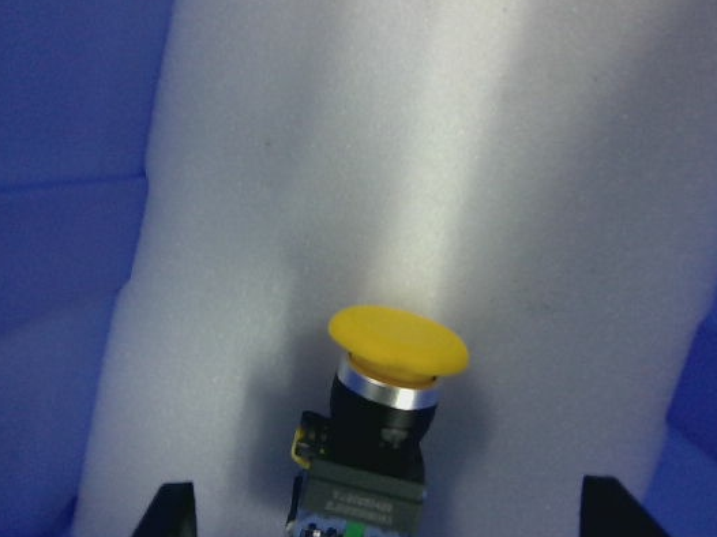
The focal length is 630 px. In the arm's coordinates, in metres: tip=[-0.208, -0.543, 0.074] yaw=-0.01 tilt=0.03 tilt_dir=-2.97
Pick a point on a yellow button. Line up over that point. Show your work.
Yellow button: at (397, 348)
Spot straight below the gripper: (384, 479)
Error right in the image ≈ 0.005 m
Error up in the image ≈ 0.035 m
Image right, in the arm's axes = (cos(yaw), sin(yaw)) = (cos(-0.01), sin(-0.01)) = (1.000, -0.010)
Image up, in the arm's axes = (-sin(yaw), cos(yaw)) = (0.010, 1.000)
Move = error right · image right + error up · image up = 0.005 · (1.000, -0.010) + 0.035 · (0.010, 1.000) = (0.005, 0.035) m
Target = tip + move = (-0.208, -0.543) + (0.005, 0.035) = (-0.203, -0.508) m
Distance to move = √(0.005² + 0.035²) = 0.035 m
Already lined up (within 0.02 m)? 0.035 ≥ 0.02, so no
